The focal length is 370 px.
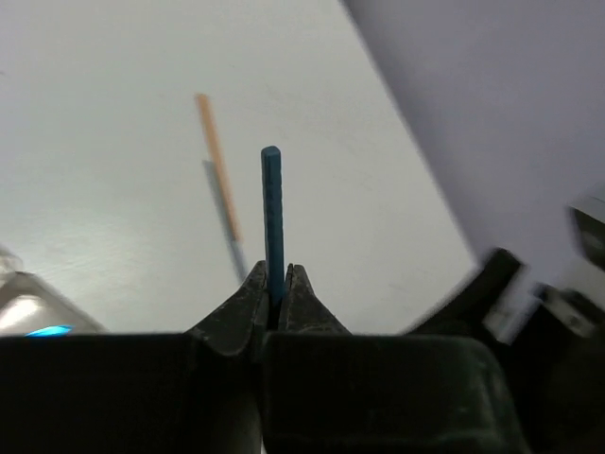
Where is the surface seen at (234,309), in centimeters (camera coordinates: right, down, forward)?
(-1.5, 2.0, 9.5)

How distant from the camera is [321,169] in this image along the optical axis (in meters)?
0.545

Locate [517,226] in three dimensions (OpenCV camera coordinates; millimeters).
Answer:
(405, -7, 671)

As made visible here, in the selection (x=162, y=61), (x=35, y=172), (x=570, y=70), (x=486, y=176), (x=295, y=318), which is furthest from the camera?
(x=486, y=176)

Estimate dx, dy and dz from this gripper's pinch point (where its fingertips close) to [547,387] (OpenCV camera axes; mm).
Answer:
(139, 66, 44)

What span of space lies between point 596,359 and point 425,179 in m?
0.556

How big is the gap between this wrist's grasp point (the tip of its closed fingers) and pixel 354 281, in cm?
37.8

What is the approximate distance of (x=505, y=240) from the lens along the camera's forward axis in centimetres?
69.4

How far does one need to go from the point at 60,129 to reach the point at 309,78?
14.75 inches

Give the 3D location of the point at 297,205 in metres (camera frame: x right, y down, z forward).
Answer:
(0.003, -0.033, 0.498)

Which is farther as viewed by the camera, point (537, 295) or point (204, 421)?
point (537, 295)

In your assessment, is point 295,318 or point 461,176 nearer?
point 295,318

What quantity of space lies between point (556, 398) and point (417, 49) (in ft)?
2.179

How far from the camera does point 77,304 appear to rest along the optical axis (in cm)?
32.0

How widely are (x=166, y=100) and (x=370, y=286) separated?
359mm

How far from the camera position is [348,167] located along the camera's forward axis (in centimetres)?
58.1

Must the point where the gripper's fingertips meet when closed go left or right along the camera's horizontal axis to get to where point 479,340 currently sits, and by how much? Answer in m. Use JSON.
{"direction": "right", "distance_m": 0.122}

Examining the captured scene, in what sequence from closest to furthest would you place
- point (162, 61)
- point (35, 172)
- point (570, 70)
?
point (35, 172)
point (162, 61)
point (570, 70)

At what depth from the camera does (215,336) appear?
0.252 feet

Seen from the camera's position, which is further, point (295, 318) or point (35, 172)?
point (35, 172)

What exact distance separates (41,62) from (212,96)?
0.182 metres

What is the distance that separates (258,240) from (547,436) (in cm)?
32.6

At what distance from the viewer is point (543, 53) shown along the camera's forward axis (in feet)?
1.849

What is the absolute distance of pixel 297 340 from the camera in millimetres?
37

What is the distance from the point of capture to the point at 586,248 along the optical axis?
7.60 inches

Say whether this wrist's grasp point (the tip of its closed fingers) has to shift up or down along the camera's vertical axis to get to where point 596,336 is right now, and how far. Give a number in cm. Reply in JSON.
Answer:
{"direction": "down", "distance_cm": 3.5}

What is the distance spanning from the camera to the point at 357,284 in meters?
0.516
